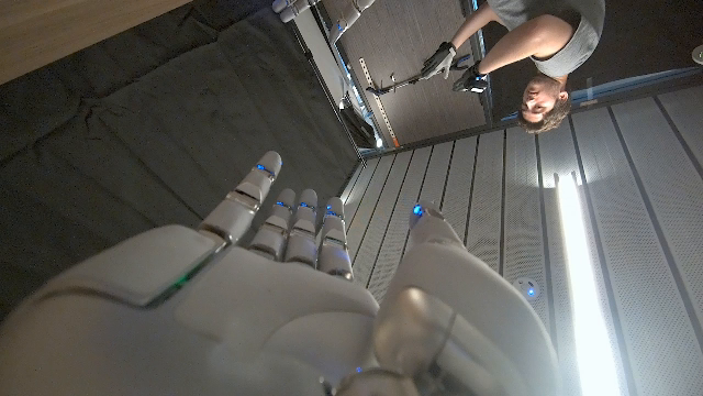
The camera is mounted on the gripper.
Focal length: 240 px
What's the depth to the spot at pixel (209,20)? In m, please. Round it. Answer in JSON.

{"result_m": 0.73}

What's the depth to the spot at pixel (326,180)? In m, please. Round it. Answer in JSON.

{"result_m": 1.19}

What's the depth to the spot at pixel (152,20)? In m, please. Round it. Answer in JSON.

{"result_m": 0.63}

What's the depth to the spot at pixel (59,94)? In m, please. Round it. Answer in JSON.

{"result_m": 0.51}

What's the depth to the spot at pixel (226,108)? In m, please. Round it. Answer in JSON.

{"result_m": 0.80}

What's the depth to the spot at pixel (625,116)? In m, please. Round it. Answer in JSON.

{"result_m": 1.55}

